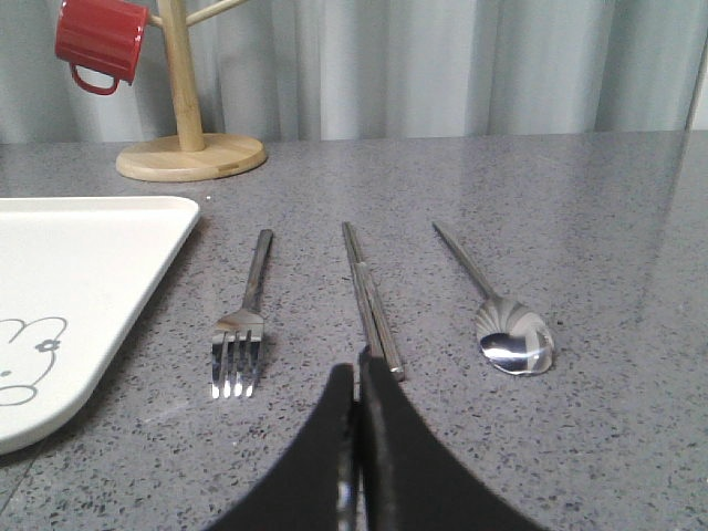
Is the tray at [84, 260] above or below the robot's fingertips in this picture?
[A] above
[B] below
A
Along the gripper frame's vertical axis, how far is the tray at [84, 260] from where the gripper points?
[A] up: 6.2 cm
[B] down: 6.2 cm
B
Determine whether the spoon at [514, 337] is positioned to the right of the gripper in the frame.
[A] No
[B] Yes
B
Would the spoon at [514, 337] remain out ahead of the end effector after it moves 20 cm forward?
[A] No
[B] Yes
A
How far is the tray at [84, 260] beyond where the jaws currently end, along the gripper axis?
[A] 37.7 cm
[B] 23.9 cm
B
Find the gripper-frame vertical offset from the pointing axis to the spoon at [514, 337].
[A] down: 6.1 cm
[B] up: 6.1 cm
A
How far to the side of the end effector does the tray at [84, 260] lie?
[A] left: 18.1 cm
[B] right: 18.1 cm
A
